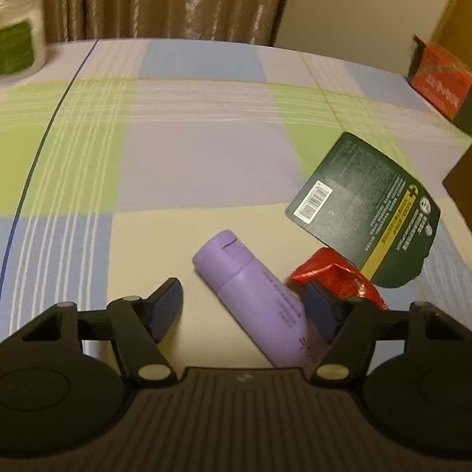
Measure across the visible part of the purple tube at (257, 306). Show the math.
Actual span ~ 3.2 cm
Edge pixels: (238, 323), (284, 285)
Apparent span = sqrt((284 - 238)**2 + (323 - 285)**2) = 60 px
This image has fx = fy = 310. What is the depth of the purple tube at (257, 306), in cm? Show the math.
Distance = focal length * actual span / apparent span = 310 * 3.2 / 60 = 16.5 cm
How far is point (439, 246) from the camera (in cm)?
23.5
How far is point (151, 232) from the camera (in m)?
0.188
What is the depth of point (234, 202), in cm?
21.7
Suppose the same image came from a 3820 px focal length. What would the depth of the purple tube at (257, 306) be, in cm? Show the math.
Distance = focal length * actual span / apparent span = 3820 * 3.2 / 60 = 203.7 cm
